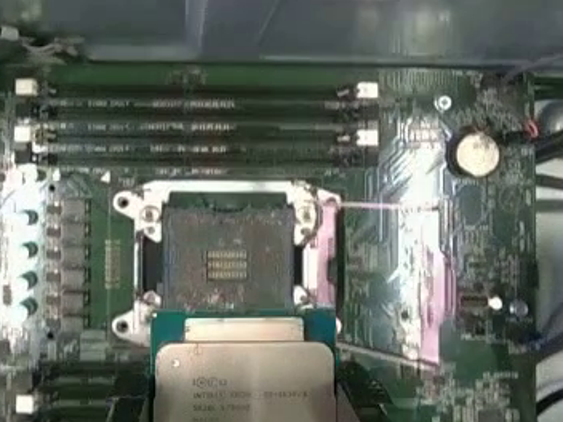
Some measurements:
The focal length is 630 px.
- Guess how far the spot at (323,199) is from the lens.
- About 29.4 centimeters.
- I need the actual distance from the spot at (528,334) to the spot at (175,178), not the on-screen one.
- About 17.4 centimeters, straight-line.
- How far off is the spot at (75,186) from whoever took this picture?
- About 27.9 centimeters.
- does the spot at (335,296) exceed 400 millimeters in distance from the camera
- No
